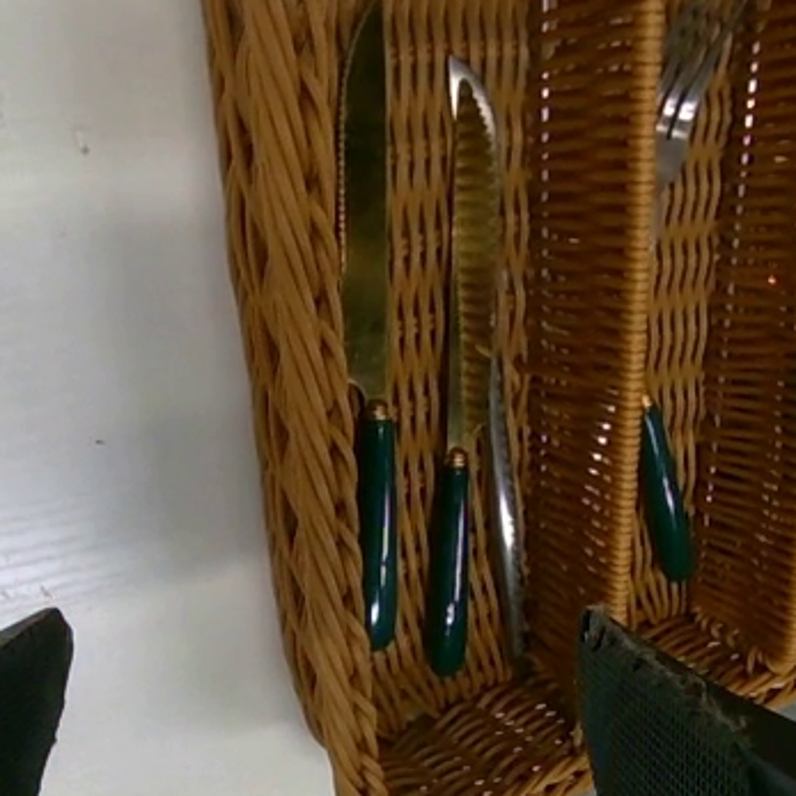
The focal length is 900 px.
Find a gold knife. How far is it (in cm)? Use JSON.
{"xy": [365, 118], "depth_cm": 25.0}
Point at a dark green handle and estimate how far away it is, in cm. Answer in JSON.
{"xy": [448, 615], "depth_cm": 31.6}
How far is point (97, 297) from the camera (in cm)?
24.4
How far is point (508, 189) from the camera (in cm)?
28.1
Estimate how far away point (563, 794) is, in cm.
30.8
